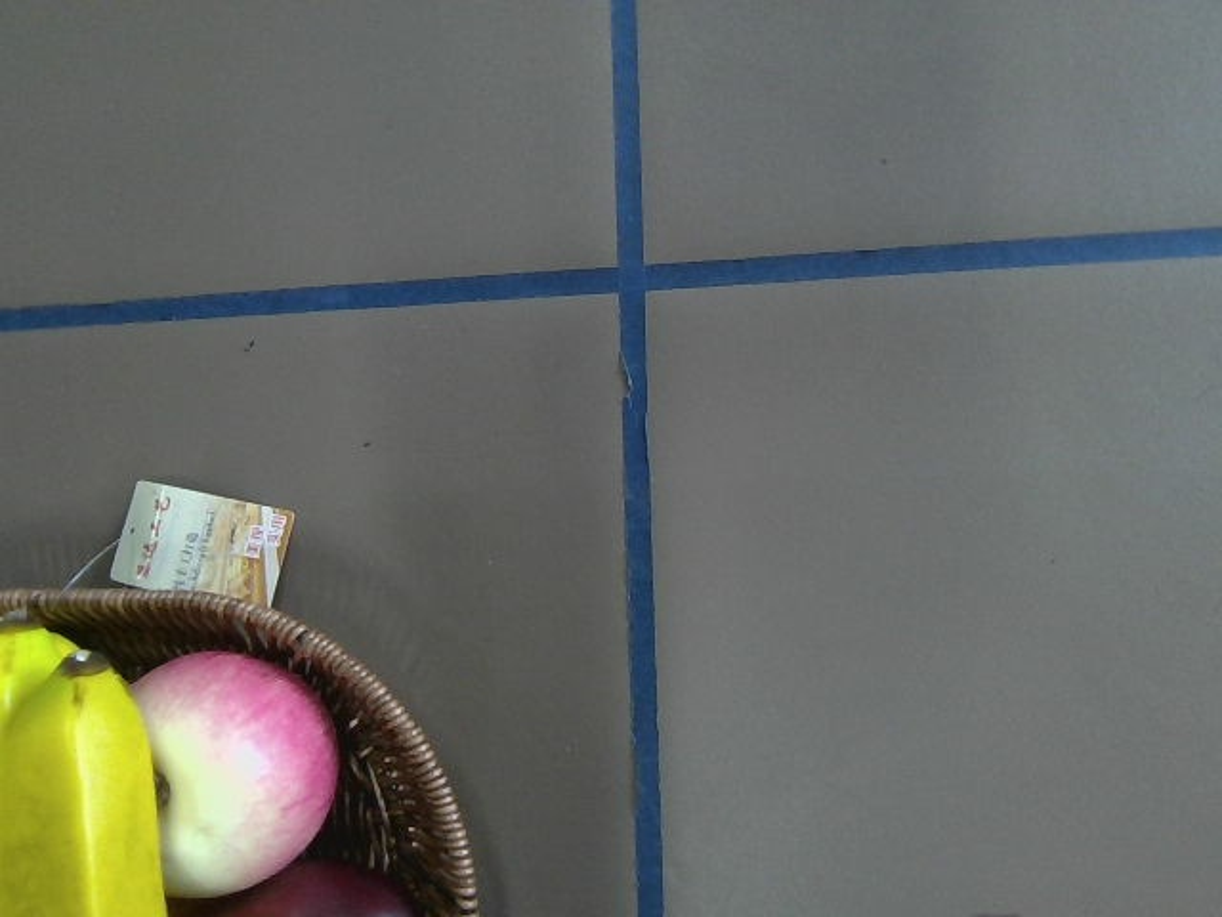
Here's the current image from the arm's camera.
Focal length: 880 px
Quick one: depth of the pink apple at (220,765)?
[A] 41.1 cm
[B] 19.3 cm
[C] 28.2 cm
C
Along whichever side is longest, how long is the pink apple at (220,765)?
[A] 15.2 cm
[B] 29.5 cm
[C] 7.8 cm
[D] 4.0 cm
C
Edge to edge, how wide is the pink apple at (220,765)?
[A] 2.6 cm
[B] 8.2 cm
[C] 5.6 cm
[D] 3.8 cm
C
